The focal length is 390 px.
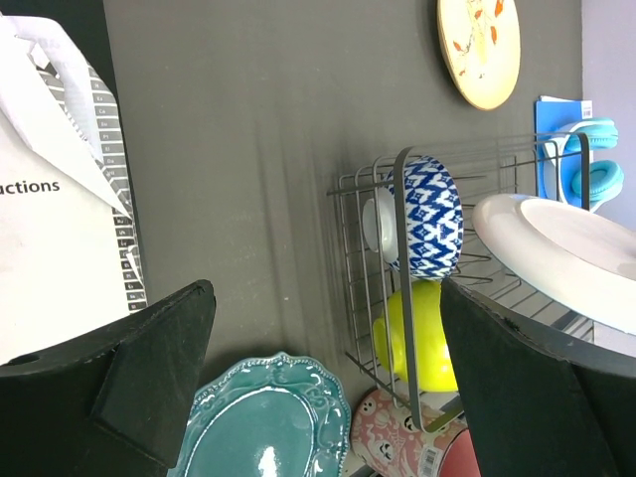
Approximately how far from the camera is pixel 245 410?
34.1cm

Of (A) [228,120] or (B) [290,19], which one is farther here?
(B) [290,19]

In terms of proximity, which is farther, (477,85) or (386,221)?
(477,85)

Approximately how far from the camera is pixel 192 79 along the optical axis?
30.6 cm

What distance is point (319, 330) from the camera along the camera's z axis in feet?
1.31

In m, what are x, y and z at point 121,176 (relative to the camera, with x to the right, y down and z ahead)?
(-0.133, -0.041, 0.255)

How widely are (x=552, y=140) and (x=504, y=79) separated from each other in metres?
0.18

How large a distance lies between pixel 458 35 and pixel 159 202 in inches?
17.41

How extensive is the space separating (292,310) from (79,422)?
12.10 inches

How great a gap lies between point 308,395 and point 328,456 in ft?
0.25

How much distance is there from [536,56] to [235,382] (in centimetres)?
71.5

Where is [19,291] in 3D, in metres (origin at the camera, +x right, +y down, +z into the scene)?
(-0.186, 0.032, 0.236)

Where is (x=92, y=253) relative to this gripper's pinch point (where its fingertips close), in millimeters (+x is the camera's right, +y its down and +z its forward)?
(-152, -9, 103)

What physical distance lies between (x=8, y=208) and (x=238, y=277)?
167 mm

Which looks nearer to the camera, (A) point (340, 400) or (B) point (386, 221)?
(B) point (386, 221)

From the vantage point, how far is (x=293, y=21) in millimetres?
361

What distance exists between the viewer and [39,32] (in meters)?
0.22

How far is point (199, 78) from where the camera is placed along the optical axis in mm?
310

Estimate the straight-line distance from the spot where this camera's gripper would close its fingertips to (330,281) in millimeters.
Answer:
257

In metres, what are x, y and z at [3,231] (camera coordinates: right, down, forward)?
(-0.191, -0.005, 0.229)

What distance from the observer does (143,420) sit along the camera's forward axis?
9.5cm

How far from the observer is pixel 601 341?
918mm

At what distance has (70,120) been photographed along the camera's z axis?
23.2cm

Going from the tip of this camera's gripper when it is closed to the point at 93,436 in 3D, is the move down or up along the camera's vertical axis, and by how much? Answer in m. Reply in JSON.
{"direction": "down", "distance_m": 0.020}

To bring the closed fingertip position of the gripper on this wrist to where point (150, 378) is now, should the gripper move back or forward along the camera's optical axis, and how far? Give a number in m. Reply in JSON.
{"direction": "back", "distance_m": 0.051}

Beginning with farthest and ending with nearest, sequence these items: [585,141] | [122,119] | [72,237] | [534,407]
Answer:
[585,141] > [122,119] > [72,237] > [534,407]

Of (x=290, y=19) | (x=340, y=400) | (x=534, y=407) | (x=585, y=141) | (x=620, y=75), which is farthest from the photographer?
(x=620, y=75)
